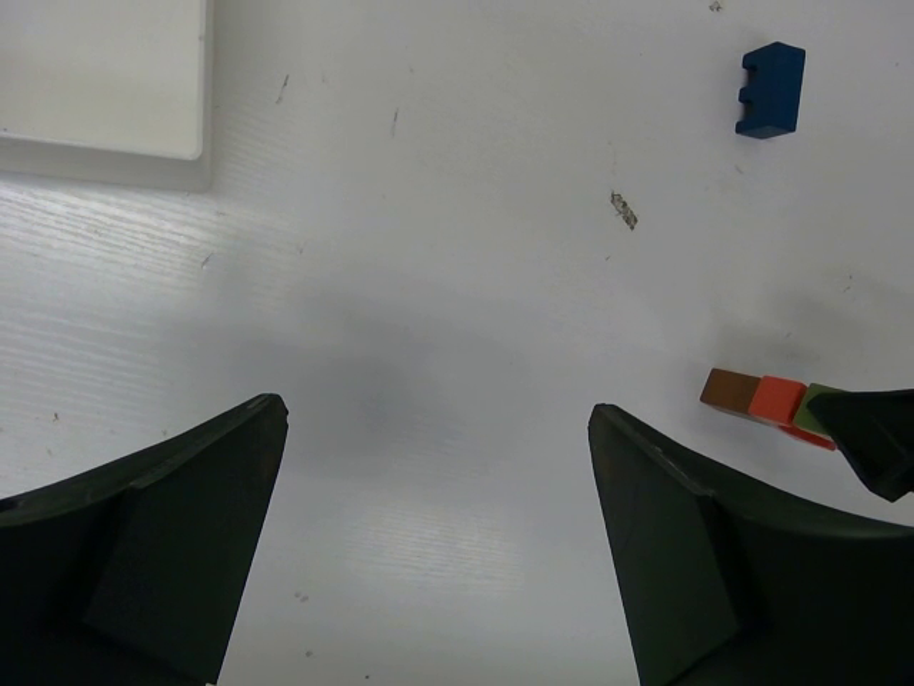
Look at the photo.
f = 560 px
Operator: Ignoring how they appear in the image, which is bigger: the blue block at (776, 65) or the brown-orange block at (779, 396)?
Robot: the blue block
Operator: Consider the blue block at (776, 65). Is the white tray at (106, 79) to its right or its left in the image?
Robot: left
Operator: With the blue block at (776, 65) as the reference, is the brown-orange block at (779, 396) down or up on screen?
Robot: down
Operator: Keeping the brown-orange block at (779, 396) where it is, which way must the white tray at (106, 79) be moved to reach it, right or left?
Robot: right
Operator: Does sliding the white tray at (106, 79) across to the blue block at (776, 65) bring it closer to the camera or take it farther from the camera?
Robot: farther
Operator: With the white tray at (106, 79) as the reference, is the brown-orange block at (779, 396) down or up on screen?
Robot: down
